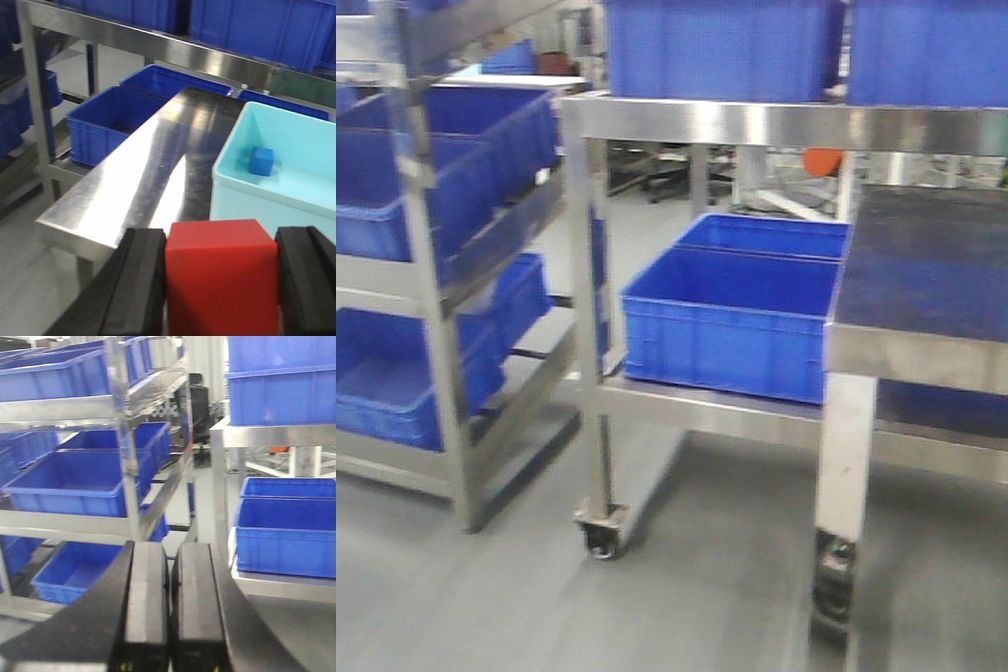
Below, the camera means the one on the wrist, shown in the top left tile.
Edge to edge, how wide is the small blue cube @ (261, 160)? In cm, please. 4 centimeters
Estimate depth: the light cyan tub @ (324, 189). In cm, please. 57 centimeters
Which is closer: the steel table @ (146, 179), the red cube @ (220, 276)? the red cube
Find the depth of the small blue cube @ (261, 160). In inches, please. 22 inches
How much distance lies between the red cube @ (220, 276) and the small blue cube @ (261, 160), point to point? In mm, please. 459 millimeters
